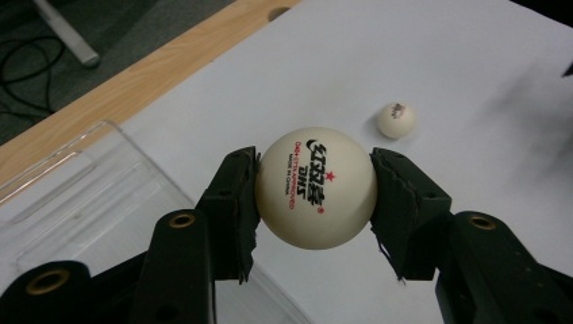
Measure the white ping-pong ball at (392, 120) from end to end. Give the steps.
Real size ≈ 3.9 cm
Opposite edges: (377, 120), (415, 120)
Apparent size = 415 - 377 = 38 px
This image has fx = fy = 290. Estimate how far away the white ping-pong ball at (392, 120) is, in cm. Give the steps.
Depth = focal length · real size / apparent size = 290 · 3.9 / 38 = 29.8 cm
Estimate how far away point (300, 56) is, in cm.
39.6
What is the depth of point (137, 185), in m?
0.308
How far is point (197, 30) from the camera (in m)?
0.446
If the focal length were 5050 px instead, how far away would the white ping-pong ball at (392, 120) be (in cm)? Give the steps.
Depth = focal length · real size / apparent size = 5050 · 3.9 / 38 = 518.3 cm
